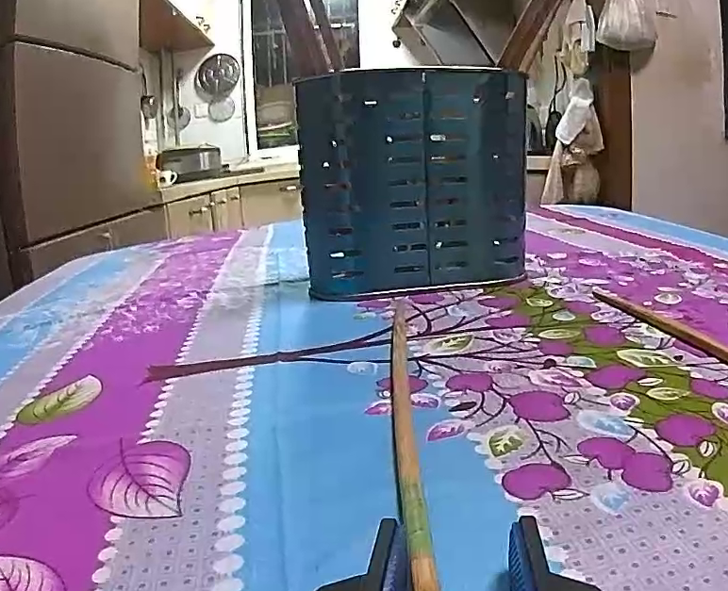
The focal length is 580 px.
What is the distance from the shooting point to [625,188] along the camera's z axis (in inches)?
60.19

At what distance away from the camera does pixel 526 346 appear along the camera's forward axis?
0.837ft

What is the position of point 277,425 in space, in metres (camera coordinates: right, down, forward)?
(-0.031, 0.045, 0.200)

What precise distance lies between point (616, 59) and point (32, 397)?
5.411ft

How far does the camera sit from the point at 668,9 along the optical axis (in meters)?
1.415

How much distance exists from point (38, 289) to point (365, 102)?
42.3cm

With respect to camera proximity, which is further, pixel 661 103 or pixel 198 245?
pixel 661 103

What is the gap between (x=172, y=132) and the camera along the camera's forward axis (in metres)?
3.373

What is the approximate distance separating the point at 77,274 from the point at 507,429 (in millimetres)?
575

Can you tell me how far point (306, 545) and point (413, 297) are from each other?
23.0 cm

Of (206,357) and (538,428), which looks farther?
(206,357)

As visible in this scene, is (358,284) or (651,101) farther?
(651,101)

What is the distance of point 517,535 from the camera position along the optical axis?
10.6 centimetres

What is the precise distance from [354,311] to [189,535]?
0.660 ft

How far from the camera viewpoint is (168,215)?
1.790m

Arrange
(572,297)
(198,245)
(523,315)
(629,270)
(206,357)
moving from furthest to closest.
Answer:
1. (198,245)
2. (629,270)
3. (572,297)
4. (523,315)
5. (206,357)

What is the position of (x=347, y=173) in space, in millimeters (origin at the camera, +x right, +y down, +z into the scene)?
(-11, -72, 341)

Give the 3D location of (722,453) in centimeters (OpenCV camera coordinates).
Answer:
(11.0, 4.6, 15.0)

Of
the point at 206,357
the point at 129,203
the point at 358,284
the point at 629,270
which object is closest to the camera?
the point at 206,357

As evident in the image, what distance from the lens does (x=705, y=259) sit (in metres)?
0.423

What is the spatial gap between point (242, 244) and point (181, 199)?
145.4 cm

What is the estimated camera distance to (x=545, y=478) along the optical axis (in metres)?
0.152

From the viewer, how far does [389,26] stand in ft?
11.160
